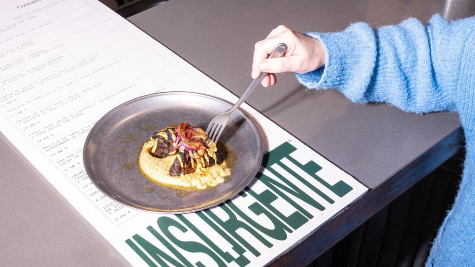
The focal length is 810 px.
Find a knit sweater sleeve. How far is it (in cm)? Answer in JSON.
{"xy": [393, 63], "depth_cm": 111.5}
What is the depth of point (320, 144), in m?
1.107
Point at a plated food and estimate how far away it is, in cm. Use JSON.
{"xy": [182, 158], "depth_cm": 104.6}
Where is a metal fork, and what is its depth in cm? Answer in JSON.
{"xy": [225, 115], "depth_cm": 109.8}
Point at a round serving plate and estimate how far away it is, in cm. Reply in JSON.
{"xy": [138, 130], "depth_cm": 111.7}
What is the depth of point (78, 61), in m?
1.249
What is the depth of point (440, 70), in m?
1.111
